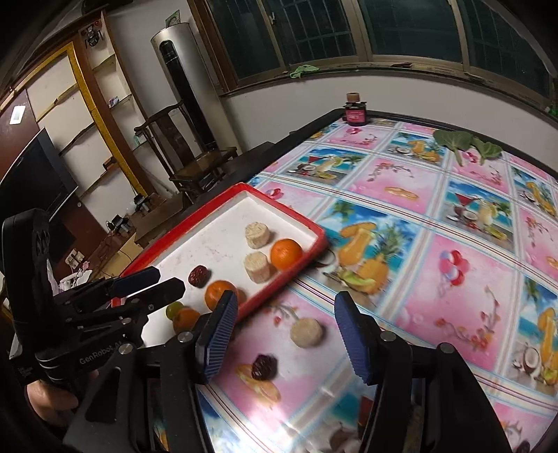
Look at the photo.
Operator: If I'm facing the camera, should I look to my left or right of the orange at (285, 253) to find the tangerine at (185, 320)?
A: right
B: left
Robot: A
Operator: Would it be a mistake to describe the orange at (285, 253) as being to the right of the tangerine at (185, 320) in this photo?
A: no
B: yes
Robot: A
